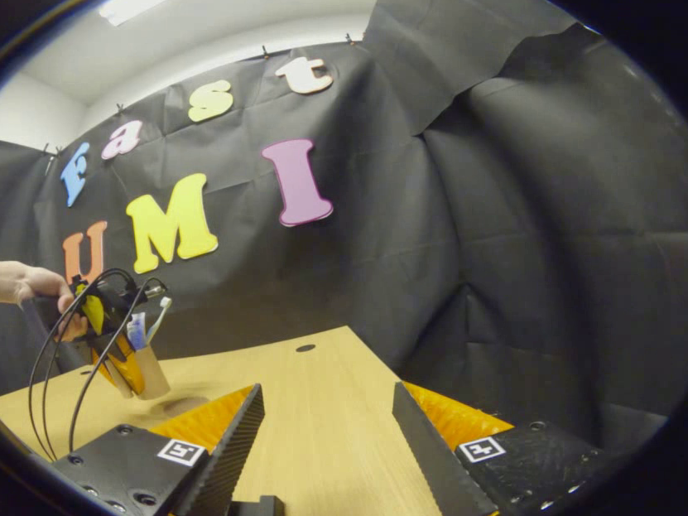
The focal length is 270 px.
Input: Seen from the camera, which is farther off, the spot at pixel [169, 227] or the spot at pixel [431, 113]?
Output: the spot at pixel [169, 227]
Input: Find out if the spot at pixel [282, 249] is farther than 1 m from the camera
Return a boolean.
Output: false
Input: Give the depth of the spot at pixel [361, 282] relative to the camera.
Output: 0.833 m
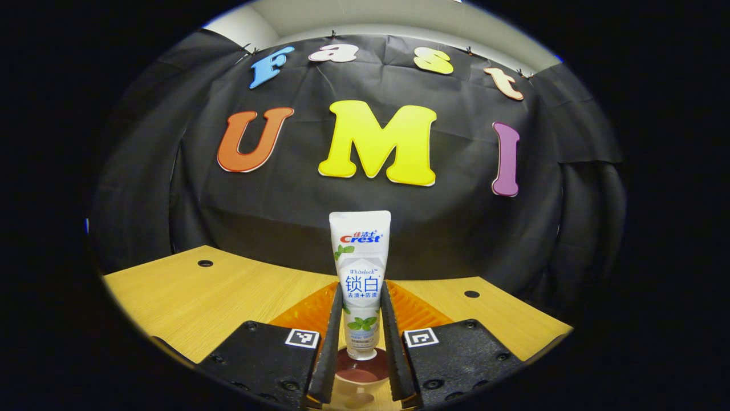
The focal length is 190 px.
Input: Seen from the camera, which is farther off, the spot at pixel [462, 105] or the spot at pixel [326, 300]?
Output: the spot at pixel [462, 105]
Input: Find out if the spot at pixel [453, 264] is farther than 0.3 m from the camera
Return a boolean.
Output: true
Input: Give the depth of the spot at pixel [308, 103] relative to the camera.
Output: 0.505 m
